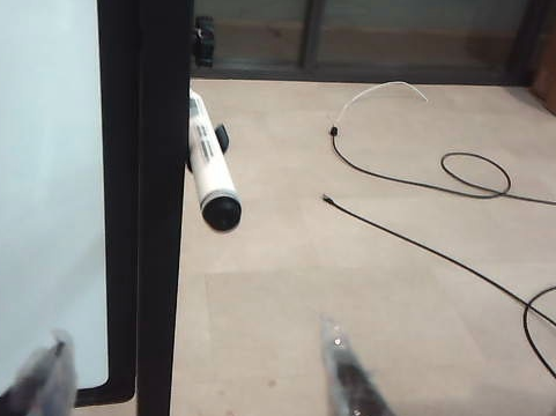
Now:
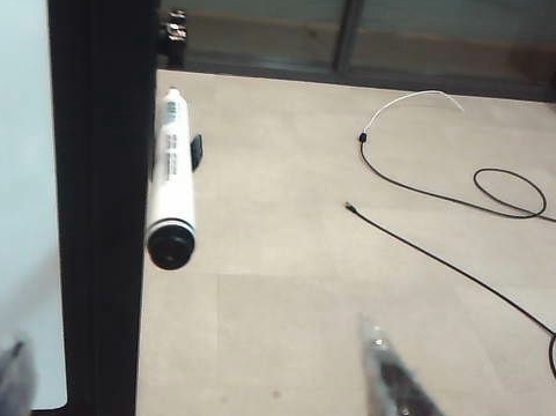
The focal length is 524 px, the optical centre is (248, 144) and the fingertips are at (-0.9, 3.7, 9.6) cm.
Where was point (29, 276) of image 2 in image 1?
[76, 264]
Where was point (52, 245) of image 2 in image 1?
[98, 234]
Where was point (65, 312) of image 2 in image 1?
[108, 295]
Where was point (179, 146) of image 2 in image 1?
[208, 134]
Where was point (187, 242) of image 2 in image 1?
[236, 209]
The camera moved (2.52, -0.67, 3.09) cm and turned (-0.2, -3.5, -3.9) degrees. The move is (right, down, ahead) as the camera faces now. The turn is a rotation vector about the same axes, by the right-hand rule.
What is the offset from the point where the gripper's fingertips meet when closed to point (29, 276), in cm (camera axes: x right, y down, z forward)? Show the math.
In image 1: (76, 264)
Lens distortion: small
Corrected for the turn = (76, 264) rotated by (0.2, 3.5, 3.9) degrees = (103, 249)
Parallax in x = 103 − 29 = 74 px
Pixels from centre = 103 − 248 = -145 px
Depth = (focal length × move right − pixels from centre × move ahead) / parallax = (524 × 2.52 − (-145) × 3.09) / 74 = (1320.48 − (-448.05)) / 74 = 1768.53 / 74 = 23.9 cm
Right of the camera = (x − centre x) × depth / focal length = (29 − 248) × 23.9 / 524 = -10.0 cm
Down from the camera = (y − centre y) × depth / focal length = (276 − 144) × 23.9 / 524 = 6.0 cm
From the fingertips = (right, down, depth) − fingertips = (-10.0, 6.0, 23.9) − (-0.9, 3.7, 9.6) = (-9.1, 2.3, 14.3) cm
Between the fingers? no
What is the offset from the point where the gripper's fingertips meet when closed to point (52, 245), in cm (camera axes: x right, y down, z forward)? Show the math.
In image 1: (98, 234)
Lens distortion: small
Corrected for the turn = (98, 234) rotated by (0.2, 3.5, 3.9) degrees = (127, 222)
Parallax in x = 127 − 52 = 75 px
Pixels from centre = 127 − 248 = -121 px
Depth = (focal length × move right − pixels from centre × move ahead) / parallax = (524 × 2.52 − (-121) × 3.09) / 75 = (1320.48 − (-373.89)) / 75 = 1694.37 / 75 = 22.6 cm
Right of the camera = (x − centre x) × depth / focal length = (52 − 248) × 22.6 / 524 = -8.5 cm
Down from the camera = (y − centre y) × depth / focal length = (245 − 144) × 22.6 / 524 = 4.4 cm
From the fingertips = (right, down, depth) − fingertips = (-8.5, 4.4, 22.6) − (-0.9, 3.7, 9.6) = (-7.6, 0.7, 13.0) cm
Between the fingers? no
